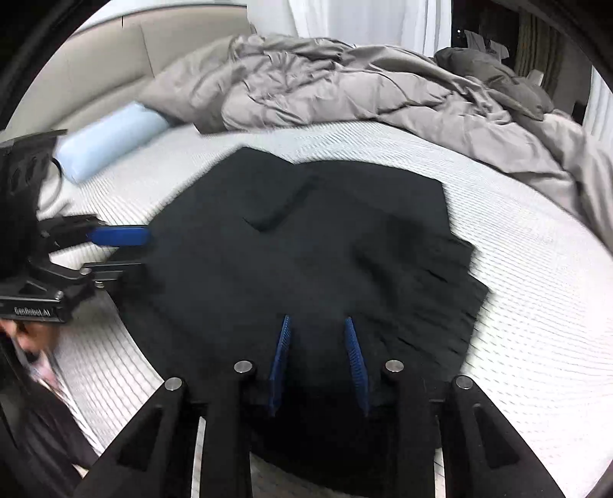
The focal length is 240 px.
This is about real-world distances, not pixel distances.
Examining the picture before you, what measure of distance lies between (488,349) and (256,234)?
0.227 m

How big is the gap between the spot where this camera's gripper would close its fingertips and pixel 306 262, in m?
0.068

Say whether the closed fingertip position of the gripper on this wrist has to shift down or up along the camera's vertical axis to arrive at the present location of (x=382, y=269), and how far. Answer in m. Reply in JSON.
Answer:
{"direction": "up", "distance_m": 0.034}

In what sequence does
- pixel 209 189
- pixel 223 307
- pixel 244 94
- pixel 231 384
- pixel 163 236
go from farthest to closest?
pixel 244 94, pixel 209 189, pixel 163 236, pixel 223 307, pixel 231 384

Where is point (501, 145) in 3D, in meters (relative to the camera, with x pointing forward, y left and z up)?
(0.359, -0.418, 0.270)

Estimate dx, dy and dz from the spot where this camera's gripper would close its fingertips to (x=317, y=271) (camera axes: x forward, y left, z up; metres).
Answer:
(0.050, 0.000, 0.032)

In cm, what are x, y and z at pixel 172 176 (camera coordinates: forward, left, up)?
(36.8, 27.1, 17.0)

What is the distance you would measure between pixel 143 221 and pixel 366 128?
501 mm

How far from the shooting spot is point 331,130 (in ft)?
1.604

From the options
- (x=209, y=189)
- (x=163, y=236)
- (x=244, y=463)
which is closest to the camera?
(x=244, y=463)

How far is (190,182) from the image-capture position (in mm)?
276

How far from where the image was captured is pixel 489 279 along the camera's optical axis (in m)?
0.200

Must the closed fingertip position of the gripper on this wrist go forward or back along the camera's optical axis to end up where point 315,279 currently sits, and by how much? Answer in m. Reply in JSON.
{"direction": "forward", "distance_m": 0.045}

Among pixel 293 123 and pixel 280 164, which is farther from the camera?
pixel 293 123

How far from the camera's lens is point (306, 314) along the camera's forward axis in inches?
6.04

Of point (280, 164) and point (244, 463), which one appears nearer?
point (244, 463)

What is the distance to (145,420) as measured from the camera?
0.045 m

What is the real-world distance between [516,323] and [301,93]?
2.151 ft

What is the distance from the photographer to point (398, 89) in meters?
0.453

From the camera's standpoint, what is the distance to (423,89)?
1.452ft

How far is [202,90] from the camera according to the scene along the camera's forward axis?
545 millimetres

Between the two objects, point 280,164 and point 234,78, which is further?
point 234,78

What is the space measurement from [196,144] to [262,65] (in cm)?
37.0

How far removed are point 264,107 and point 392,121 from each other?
32.3 centimetres

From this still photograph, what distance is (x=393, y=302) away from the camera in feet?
0.504

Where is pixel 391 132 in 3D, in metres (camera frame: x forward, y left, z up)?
(0.476, -0.179, 0.314)

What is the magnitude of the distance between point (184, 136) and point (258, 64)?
1.094 feet
